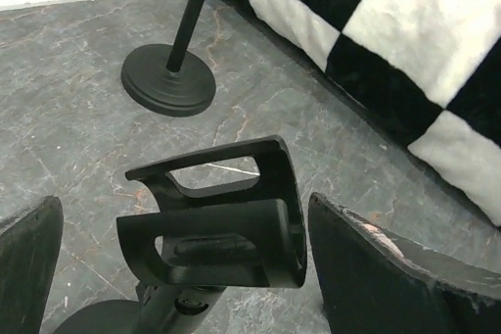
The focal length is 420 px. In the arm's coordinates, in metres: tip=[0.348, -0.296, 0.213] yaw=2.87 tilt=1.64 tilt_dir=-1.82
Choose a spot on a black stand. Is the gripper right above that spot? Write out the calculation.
Black stand: at (227, 226)
Going straight down, the gripper lands at: (184, 204)
Gap right in the picture ≈ 0.005 m
Gap up in the picture ≈ -0.028 m
Picture right, in the arm's axes = (cos(yaw), sin(yaw)) = (cos(2.87), sin(2.87)) = (-0.963, 0.268)
Picture up, in the arm's axes = (-sin(yaw), cos(yaw)) = (-0.268, -0.963)
Move = gap right · picture right + gap up · picture up = 0.005 · (-0.963, 0.268) + (-0.028) · (-0.268, -0.963) = (0.003, 0.028) m
New position = tip + move = (0.348, -0.296) + (0.003, 0.028) = (0.351, -0.268) m
Distance to move = √(0.003² + 0.028²) = 0.028 m
Lined up (within 0.02 m)? 0.028 ≥ 0.02, so no
